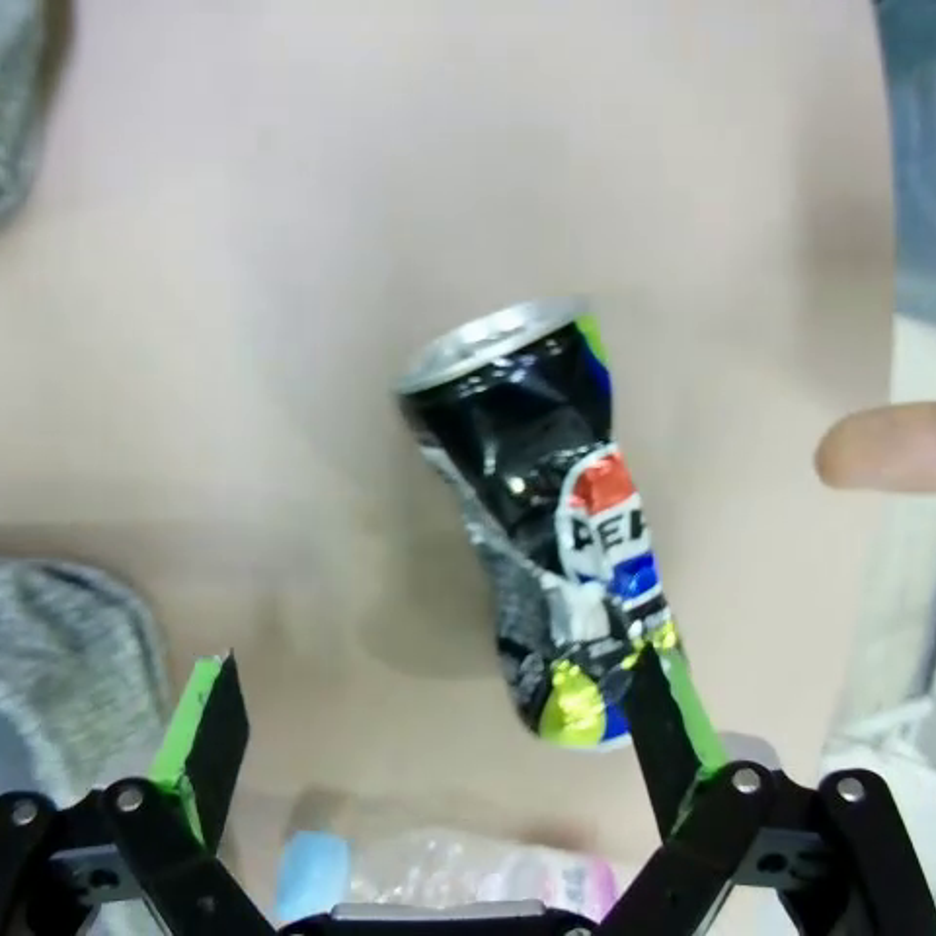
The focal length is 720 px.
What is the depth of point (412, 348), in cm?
18.8
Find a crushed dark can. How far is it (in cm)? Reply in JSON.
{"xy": [506, 398], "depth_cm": 14.3}
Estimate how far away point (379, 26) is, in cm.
16.4
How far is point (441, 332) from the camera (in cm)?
18.7
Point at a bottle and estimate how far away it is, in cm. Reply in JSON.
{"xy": [435, 868], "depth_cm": 21.4}
